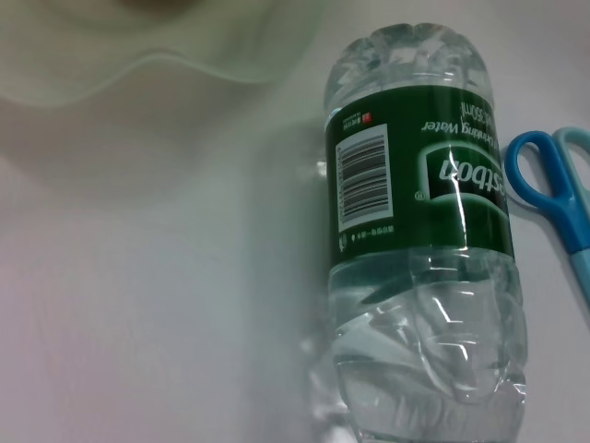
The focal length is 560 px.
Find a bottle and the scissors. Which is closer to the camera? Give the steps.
Bottle: at (429, 345), depth ≈ 14.7 cm
Scissors: at (566, 208), depth ≈ 23.4 cm
Depths: 14.7 < 23.4
Closer to the camera: bottle
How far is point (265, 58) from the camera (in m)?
0.24
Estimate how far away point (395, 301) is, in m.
0.15
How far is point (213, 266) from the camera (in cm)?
21.0
